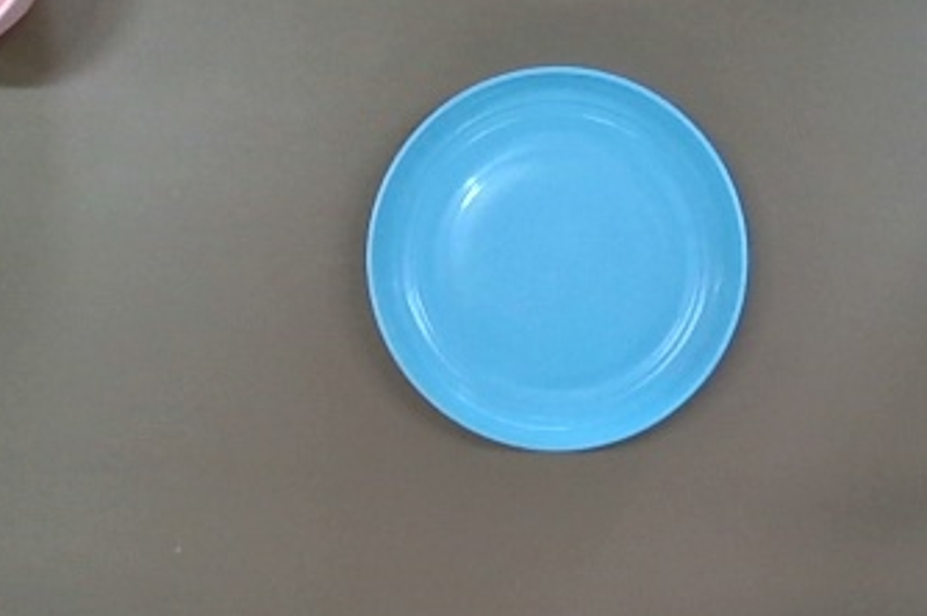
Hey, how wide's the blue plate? 8 inches or so.
